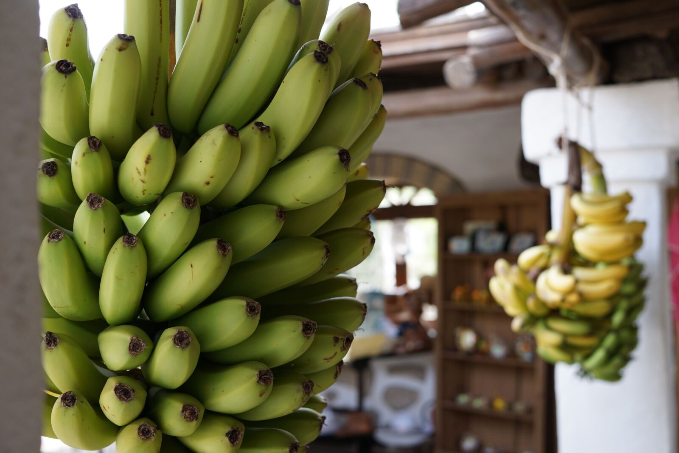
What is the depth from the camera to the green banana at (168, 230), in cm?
45.5
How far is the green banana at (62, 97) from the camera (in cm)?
47.1
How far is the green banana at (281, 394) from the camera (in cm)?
49.4
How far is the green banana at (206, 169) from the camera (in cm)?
46.5
